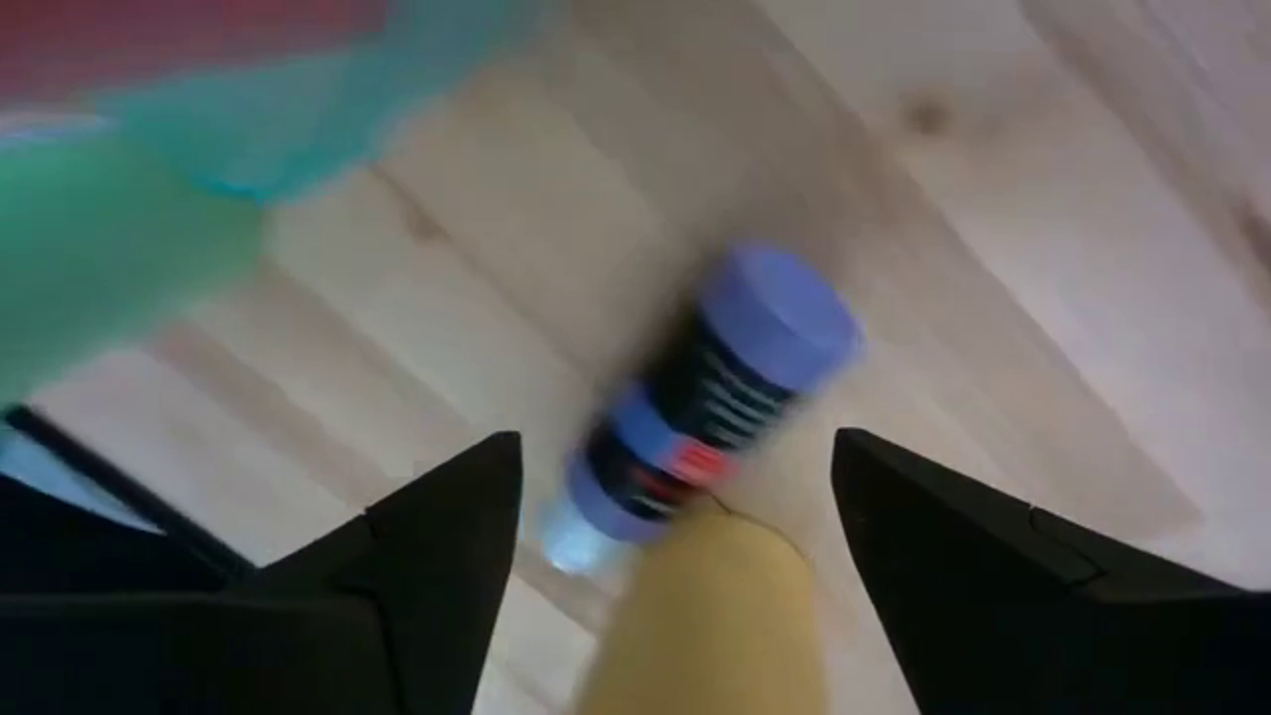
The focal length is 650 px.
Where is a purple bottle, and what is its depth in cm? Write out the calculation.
Location: (707, 416)
Edges: (638, 372), (732, 466)
Apparent size = √((732 - 638)² + (466 - 372)²) = 133 px
True size ≈ 3.0 cm
Distance = focal length · true size / apparent size = 650 · 3.0 / 133 = 14.7 cm
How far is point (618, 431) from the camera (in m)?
0.15
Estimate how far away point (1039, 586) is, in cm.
6.3
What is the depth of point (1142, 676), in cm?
5.2
